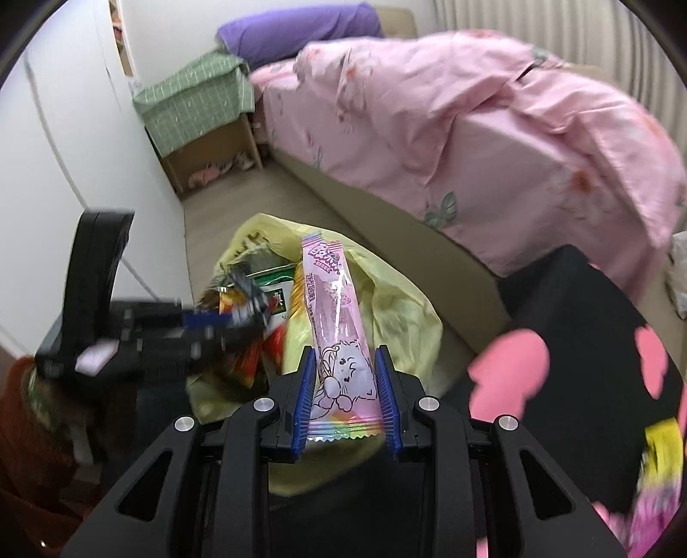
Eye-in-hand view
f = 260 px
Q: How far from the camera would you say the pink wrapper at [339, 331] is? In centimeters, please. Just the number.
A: 11.7
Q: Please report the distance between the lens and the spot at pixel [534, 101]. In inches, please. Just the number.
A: 9.4
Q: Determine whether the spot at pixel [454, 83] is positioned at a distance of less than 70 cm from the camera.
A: Yes.
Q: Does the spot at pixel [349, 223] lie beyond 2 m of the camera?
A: No.
